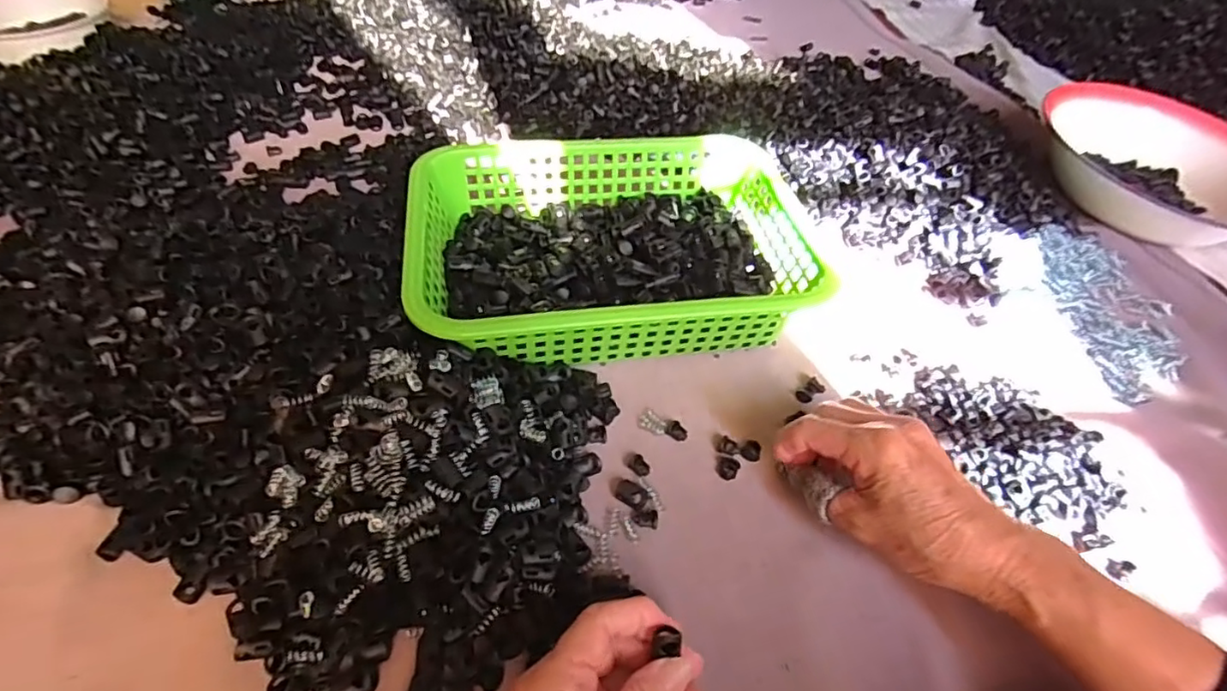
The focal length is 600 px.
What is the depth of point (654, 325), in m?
0.442
